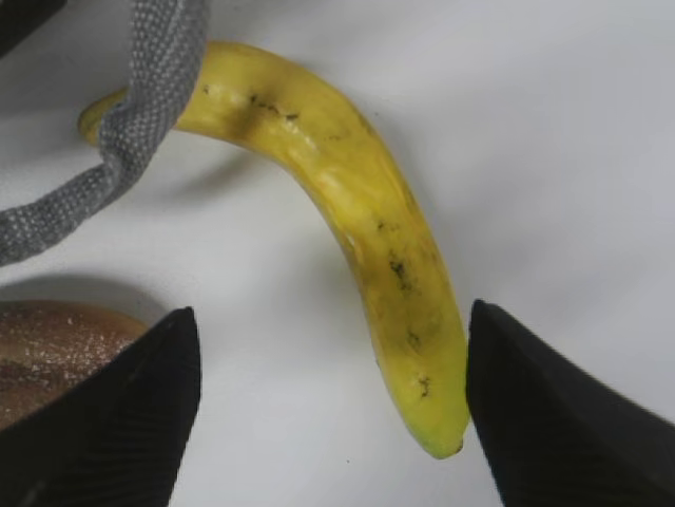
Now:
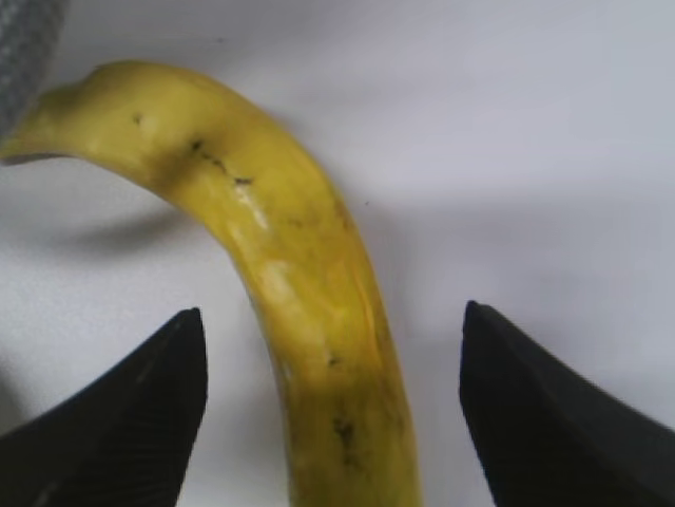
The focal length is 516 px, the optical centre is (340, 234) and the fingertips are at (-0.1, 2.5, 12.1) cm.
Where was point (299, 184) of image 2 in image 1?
[330, 109]
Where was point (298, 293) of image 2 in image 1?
[347, 186]
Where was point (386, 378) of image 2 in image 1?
[419, 230]
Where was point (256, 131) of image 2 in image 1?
[291, 77]
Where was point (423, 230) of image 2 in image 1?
[423, 122]
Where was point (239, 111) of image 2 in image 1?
[276, 65]
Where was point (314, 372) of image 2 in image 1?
[369, 235]
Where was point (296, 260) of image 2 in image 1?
[341, 164]
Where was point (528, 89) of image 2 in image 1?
out of view
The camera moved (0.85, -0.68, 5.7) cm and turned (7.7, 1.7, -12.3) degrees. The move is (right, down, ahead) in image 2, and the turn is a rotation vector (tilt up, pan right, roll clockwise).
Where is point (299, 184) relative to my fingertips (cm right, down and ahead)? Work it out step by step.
In image 1: (330, 109)
Lens distortion: small
Corrected for the turn = (330, 109) rotated by (-7.7, -1.7, 12.3) degrees = (334, 179)
Shift in x = 334 − 299 = 35 px
Pixels from centre = 334 − 340 = -6 px
Depth = (focal length × move right − pixels from centre × move ahead) / shift = (516 × 0.85 − (-6) × 5.7) / 35 = (438.6 − (-34.2)) / 35 = 472.8 / 35 = 13.5 cm
Right of the camera = (x − centre x) × depth / focal length = (299 − 340) × 13.5 / 516 = -1.1 cm
Down from the camera = (y − centre y) × depth / focal length = (184 − 234) × 13.5 / 516 = -1.3 cm
From the fingertips = (right, down, depth) − fingertips = (-1.1, -1.3, 13.5) − (-0.1, 2.5, 12.1) = (-1.0, -3.8, 1.4) cm
Between the fingers? no
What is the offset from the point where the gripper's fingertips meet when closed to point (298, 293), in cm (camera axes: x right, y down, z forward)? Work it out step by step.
In image 1: (347, 186)
Lens distortion: small
Corrected for the turn = (347, 186) rotated by (-7.7, -1.7, 12.3) degrees = (334, 256)
Shift in y = 256 − 293 = -37 px
Pixels from centre = 256 − 234 = 22 px
Depth = (focal length × move down − pixels from centre × move ahead) / shift = (516 × (-0.68) − 22 × 5.7) / (-37) = (-350.88 − 125.4) / (-37) = -476.28 / (-37) = 12.9 cm
Right of the camera = (x − centre x) × depth / focal length = (298 − 340) × 12.9 / 516 = -1.1 cm
Down from the camera = (y − centre y) × depth / focal length = (293 − 234) × 12.9 / 516 = 1.5 cm
From the fingertips = (right, down, depth) − fingertips = (-1.1, 1.5, 12.9) − (-0.1, 2.5, 12.1) = (-1.0, -1.0, 0.8) cm
Between the fingers? maybe
